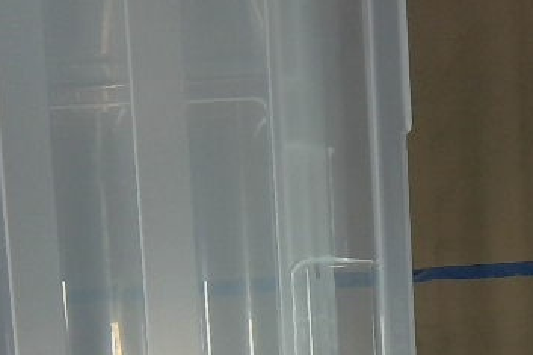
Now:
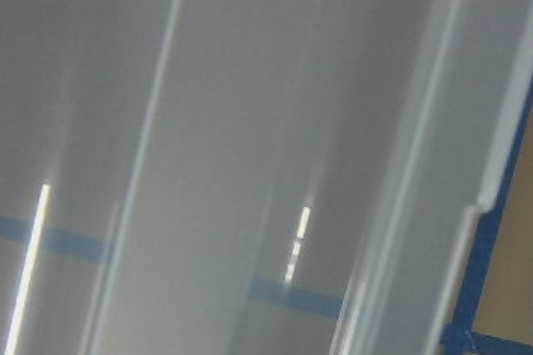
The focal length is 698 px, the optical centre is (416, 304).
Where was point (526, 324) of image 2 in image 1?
out of view
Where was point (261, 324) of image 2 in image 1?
out of view
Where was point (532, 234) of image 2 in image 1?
out of view
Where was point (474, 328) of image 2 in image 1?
out of view
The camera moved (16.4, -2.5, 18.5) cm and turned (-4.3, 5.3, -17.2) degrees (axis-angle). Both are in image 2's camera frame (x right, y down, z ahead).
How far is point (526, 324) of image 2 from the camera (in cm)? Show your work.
Same point in image 1: out of view, so can't triangulate
Depth by eye ≈ 32.7 cm
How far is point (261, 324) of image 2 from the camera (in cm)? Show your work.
Same point in image 1: out of view, so can't triangulate
Depth by eye ≈ 32.0 cm
